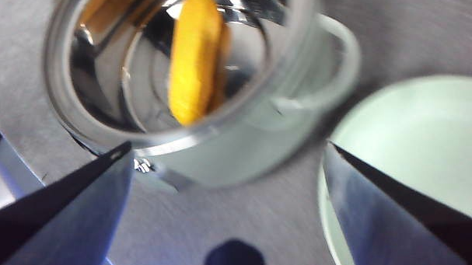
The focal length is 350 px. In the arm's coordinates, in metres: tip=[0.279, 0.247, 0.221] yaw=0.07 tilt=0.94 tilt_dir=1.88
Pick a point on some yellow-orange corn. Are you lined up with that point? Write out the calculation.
Yellow-orange corn: at (192, 61)
Going straight down, the gripper lands at: (299, 229)
Gap right in the picture ≈ -0.073 m
Gap up in the picture ≈ 0.131 m
Picture right, in the arm's axes = (cos(yaw), sin(yaw)) = (cos(0.07), sin(0.07)) = (0.998, 0.070)
Picture up, in the arm's axes = (-sin(yaw), cos(yaw)) = (-0.070, 0.998)
Move = gap right × picture right + gap up × picture up = -0.073 × (0.998, 0.070) + 0.131 × (-0.070, 0.998) = (-0.082, 0.126) m
New position = tip + move = (0.279, 0.247) + (-0.082, 0.126) = (0.197, 0.373) m
Length of the move = √((-0.082)² + 0.126²) = 0.150 m
Lined up (within 0.02 m)? 0.150 ≥ 0.02, so no
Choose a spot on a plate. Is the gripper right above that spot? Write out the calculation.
Plate: at (409, 155)
Going straight down, the gripper lands at: (299, 229)
Gap right in the picture ≈ 0.099 m
Gap up in the picture ≈ 0.054 m
Picture right, in the arm's axes = (cos(yaw), sin(yaw)) = (cos(0.07), sin(0.07)) = (0.998, 0.070)
Picture up, in the arm's axes = (-sin(yaw), cos(yaw)) = (-0.070, 0.998)
Move = gap right × picture right + gap up × picture up = 0.099 × (0.998, 0.070) + 0.054 × (-0.070, 0.998) = (0.095, 0.061) m
New position = tip + move = (0.279, 0.247) + (0.095, 0.061) = (0.374, 0.308) m
Length of the move = √(0.095² + 0.061²) = 0.113 m
Lined up (within 0.02 m)? 0.113 ≥ 0.02, so no
